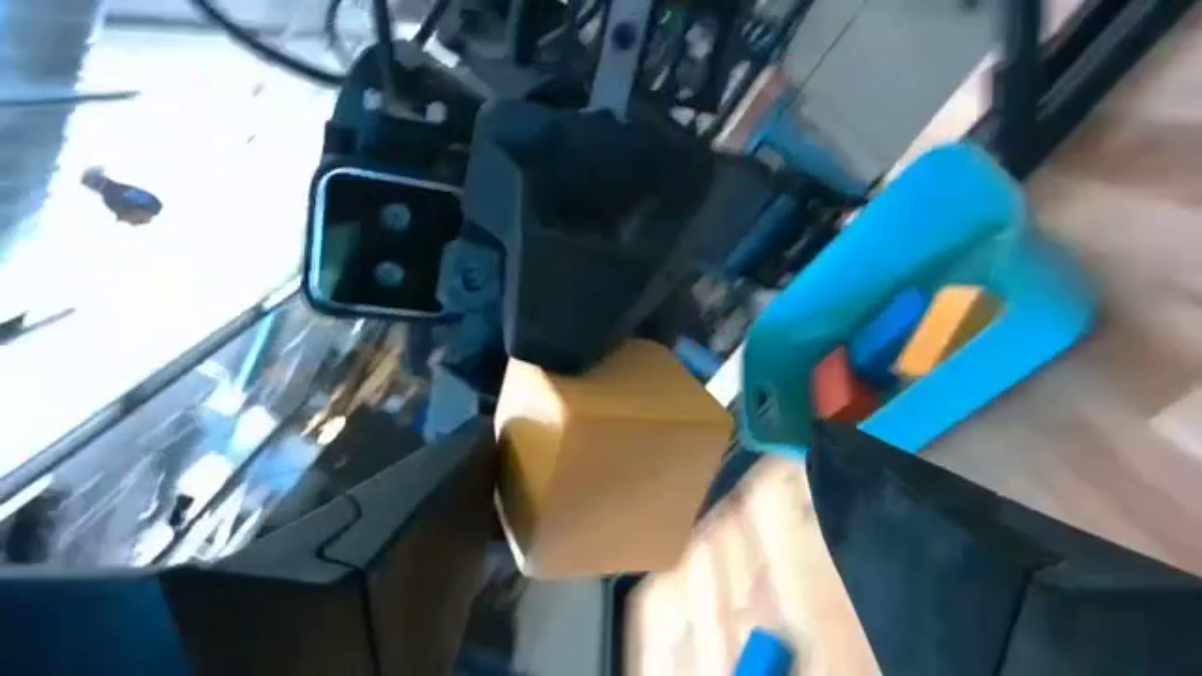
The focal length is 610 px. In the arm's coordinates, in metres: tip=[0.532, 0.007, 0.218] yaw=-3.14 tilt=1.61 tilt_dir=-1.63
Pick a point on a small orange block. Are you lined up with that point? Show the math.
Small orange block: at (962, 310)
Where the gripper would land if lowered straight down: (661, 449)
Gap right in the image ≈ 0.082 m
Gap up in the image ≈ 0.241 m
Image right, in the arm's axes = (cos(yaw), sin(yaw)) = (cos(-3.14), sin(-3.14)) = (-1.000, -0.002)
Image up, in the arm's axes = (-sin(yaw), cos(yaw)) = (0.002, -1.000)
Move = gap right * image right + gap up * image up = 0.082 * (-1.000, -0.002) + 0.241 * (0.002, -1.000) = (-0.082, -0.241) m
New position = tip + move = (0.532, 0.007) + (-0.082, -0.241) = (0.450, -0.234) m
Length of the move = sqrt((-0.082)^2 + (-0.241)^2) = 0.255 m
Lined up (within 0.02 m)? 0.255 >= 0.02, so no
